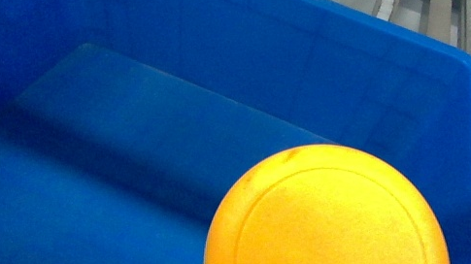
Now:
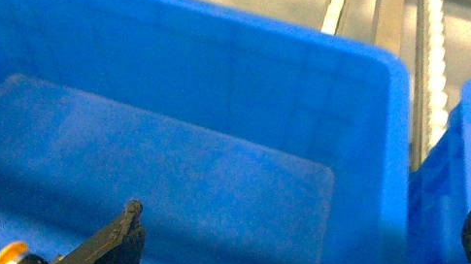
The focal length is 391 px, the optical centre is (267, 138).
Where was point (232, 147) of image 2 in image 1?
[291, 133]
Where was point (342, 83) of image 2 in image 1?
[417, 79]
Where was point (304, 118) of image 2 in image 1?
[369, 111]
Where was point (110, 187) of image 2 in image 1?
[175, 158]
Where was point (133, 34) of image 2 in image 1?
[219, 13]
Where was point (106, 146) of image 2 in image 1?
[171, 119]
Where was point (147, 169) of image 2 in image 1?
[210, 145]
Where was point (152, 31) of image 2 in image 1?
[240, 12]
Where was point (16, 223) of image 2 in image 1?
[88, 182]
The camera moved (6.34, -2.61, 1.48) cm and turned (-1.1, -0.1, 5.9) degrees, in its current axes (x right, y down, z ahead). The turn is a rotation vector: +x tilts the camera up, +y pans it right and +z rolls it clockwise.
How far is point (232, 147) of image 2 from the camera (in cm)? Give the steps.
Same point in image 1: (291, 133)
Lens distortion: small
With the camera's turn undone = (291, 133) rotated by (1.1, 0.1, -5.9) degrees = (291, 123)
Disparity in x = 291 - 232 = 59 px
Pixels from centre = 291 - 267 = 24 px
Depth = (focal length * move right - pixels from centre * move ahead) / disparity = (391 * 6.34 - 24 * 1.48) / 59 = (2478.94 - 35.52) / 59 = 2443.42 / 59 = 41.4 cm
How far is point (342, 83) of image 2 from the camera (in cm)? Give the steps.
Same point in image 1: (417, 79)
Lens distortion: small
With the camera's turn undone = (417, 79) rotated by (1.1, 0.1, -5.9) degrees = (411, 56)
Disparity in x = 411 - 342 = 69 px
Pixels from centre = 411 - 267 = 144 px
Depth = (focal length * move right - pixels from centre * move ahead) / disparity = (391 * 6.34 - 144 * 1.48) / 69 = (2478.94 - 213.12) / 69 = 2265.82 / 69 = 32.8 cm
